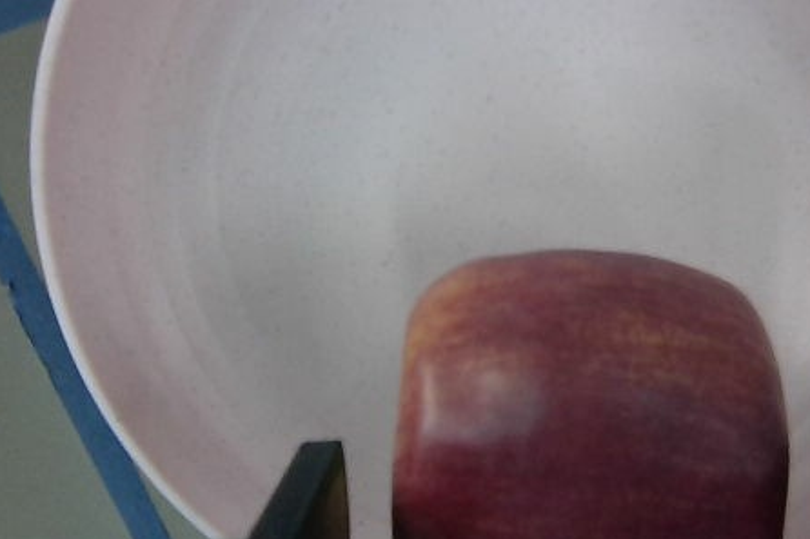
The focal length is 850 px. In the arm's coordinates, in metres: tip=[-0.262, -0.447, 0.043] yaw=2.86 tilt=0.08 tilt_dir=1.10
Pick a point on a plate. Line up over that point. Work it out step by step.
Plate: at (360, 58)
Spot straight below the gripper: (591, 462)
Offset right in the image: about -0.047 m
Offset up in the image: about 0.073 m
Image right, in the arm's axes = (cos(yaw), sin(yaw)) = (cos(2.86), sin(2.86)) = (-0.961, 0.278)
Image up, in the arm's axes = (-sin(yaw), cos(yaw)) = (-0.278, -0.961)
Move = offset right * image right + offset up * image up = -0.047 * (-0.961, 0.278) + 0.073 * (-0.278, -0.961) = (0.025, -0.083) m
Target = tip + move = (-0.262, -0.447) + (0.025, -0.083) = (-0.237, -0.530) m
Distance to move = sqrt(0.025^2 + (-0.083)^2) = 0.087 m
Already lined up (within 0.02 m)? 0.087 >= 0.02, so no
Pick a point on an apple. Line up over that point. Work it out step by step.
Apple: at (591, 499)
Spot straight below the gripper: (591, 462)
Offset right in the image: about -0.001 m
Offset up in the image: about 0.012 m (measured parallel to the ground, though from here the point appears below the landing spot)
Image right, in the arm's axes = (cos(yaw), sin(yaw)) = (cos(2.86), sin(2.86)) = (-0.961, 0.278)
Image up, in the arm's axes = (-sin(yaw), cos(yaw)) = (-0.278, -0.961)
Move = offset right * image right + offset up * image up = -0.001 * (-0.961, 0.278) + 0.012 * (-0.278, -0.961) = (-0.002, -0.012) m
Target = tip + move = (-0.262, -0.447) + (-0.002, -0.012) = (-0.264, -0.459) m
Distance to move = sqrt((-0.002)^2 + (-0.012)^2) = 0.012 m
Already lined up (within 0.02 m)? 0.012 < 0.02, so yes
